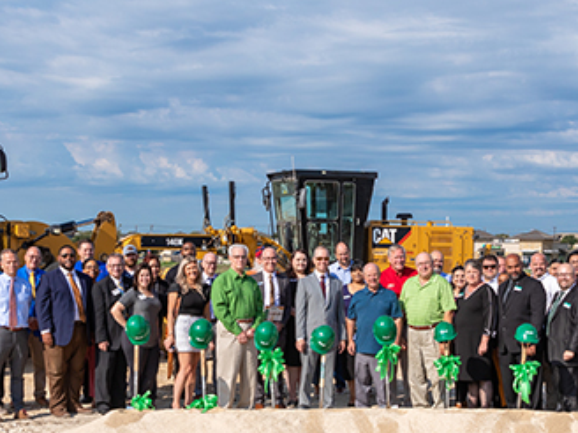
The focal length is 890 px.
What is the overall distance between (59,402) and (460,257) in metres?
11.2

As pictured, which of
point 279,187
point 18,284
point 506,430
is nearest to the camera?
point 506,430

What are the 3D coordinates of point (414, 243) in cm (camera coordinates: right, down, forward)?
(271, 61, 1904)

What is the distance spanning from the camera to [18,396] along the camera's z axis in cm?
960

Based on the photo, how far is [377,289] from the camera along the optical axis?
9.16m

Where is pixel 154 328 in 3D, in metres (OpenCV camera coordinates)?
(-1.45, 1.22, 9.65)

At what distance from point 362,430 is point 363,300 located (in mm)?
1518

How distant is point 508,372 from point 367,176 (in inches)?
371

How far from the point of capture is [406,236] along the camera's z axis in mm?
18716

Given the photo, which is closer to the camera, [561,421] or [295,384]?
[561,421]

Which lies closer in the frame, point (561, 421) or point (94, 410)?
point (561, 421)

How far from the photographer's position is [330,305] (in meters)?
9.19

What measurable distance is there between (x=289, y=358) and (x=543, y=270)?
3.57 m

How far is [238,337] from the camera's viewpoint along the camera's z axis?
9.11 meters

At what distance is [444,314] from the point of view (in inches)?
359

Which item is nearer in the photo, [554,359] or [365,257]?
[554,359]

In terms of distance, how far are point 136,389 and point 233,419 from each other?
6.03ft

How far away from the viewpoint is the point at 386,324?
886 cm

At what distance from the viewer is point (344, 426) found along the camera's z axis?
8096 millimetres

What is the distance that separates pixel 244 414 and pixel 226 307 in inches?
47.5

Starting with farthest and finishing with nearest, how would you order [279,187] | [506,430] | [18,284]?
1. [279,187]
2. [18,284]
3. [506,430]

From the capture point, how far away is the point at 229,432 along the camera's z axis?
26.3ft

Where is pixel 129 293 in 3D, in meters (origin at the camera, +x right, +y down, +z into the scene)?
(-1.73, 0.85, 9.78)
